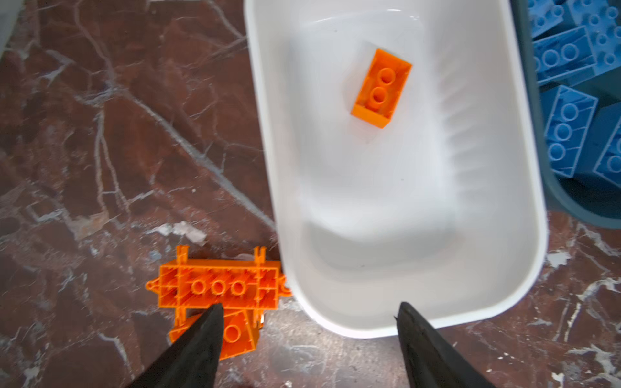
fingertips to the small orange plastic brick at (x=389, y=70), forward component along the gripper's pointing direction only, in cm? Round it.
14 centimeters

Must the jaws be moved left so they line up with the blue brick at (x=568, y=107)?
No

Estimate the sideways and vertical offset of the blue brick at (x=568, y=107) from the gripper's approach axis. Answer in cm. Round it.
Right 21 centimeters and up 7 centimeters

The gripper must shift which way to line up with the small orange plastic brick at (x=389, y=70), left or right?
Right

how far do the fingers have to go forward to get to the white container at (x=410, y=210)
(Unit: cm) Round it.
11 centimeters

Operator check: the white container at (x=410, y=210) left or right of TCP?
Right

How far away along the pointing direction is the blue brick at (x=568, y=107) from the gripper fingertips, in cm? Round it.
12 centimeters

